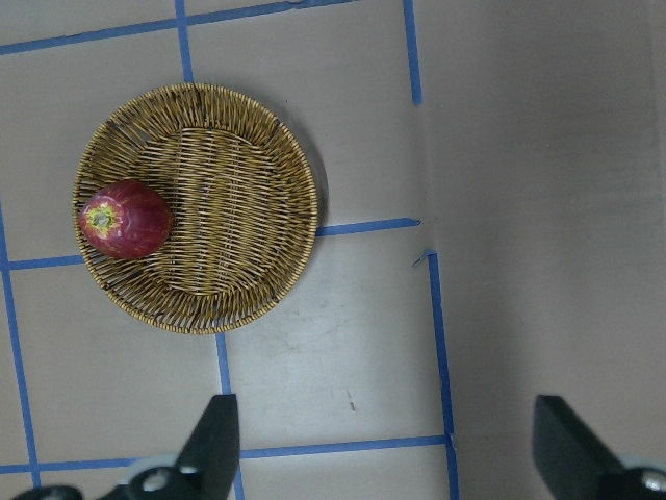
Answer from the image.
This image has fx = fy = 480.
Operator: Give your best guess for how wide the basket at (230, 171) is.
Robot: 0.252 meters
